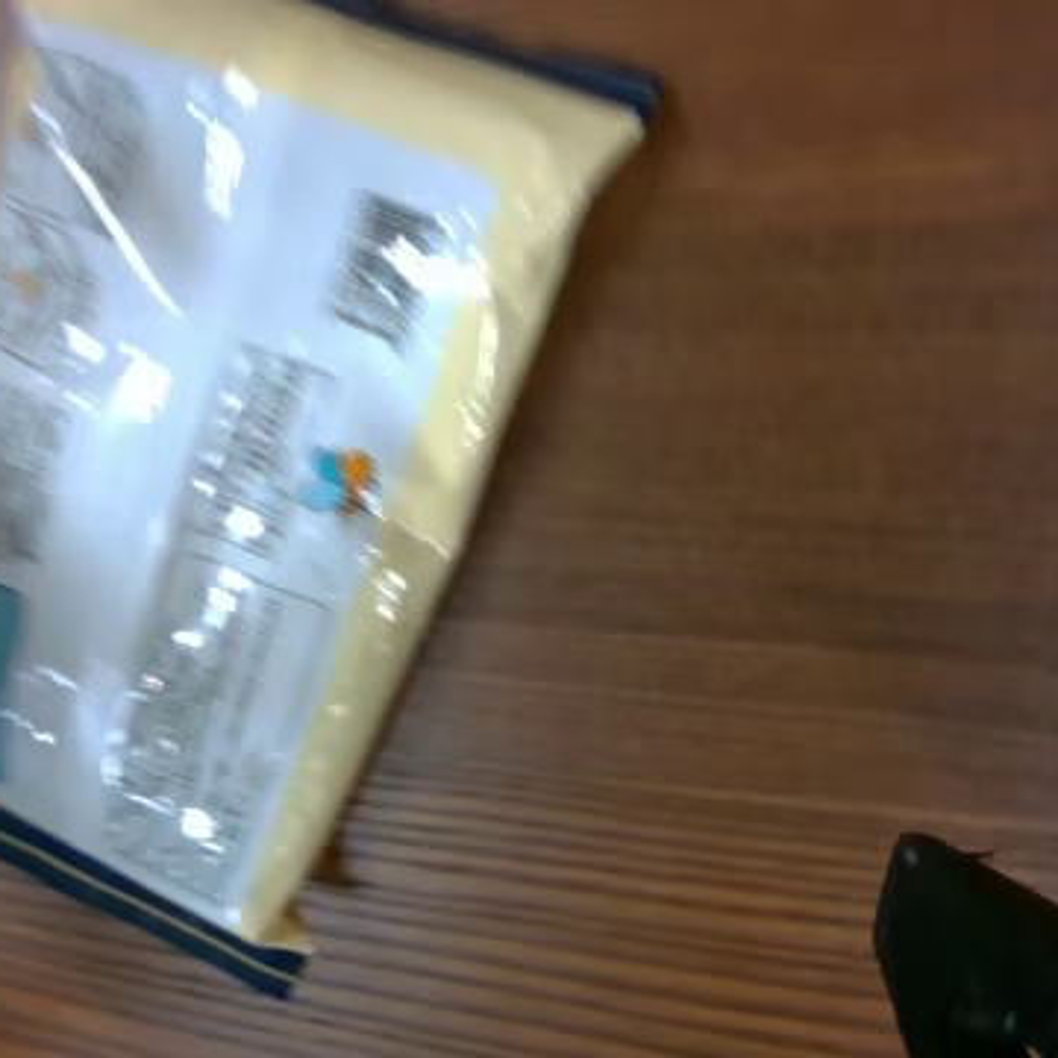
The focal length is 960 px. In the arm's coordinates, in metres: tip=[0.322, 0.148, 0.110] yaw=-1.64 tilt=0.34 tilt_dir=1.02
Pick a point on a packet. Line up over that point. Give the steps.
Packet: pixel (295, 180)
Where the gripper would land: (593, 544)
Offset right in the image ≈ -0.062 m
Offset up in the image ≈ 0.075 m
Image right, in the arm's axes = (cos(yaw), sin(yaw)) = (cos(-1.64), sin(-1.64)) = (-0.069, -0.998)
Image up, in the arm's axes = (-sin(yaw), cos(yaw)) = (0.998, -0.069)
Move = offset right × image right + offset up × image up = -0.062 × (-0.069, -0.998) + 0.075 × (0.998, -0.069) = (0.079, 0.057) m
Goal = tip + move = (0.322, 0.148) + (0.079, 0.057) = (0.401, 0.205) m
Length of the move = √(0.079² + 0.057²) = 0.097 m
Lined up before the move (within 0.02 m)? 0.097 ≥ 0.02, so no
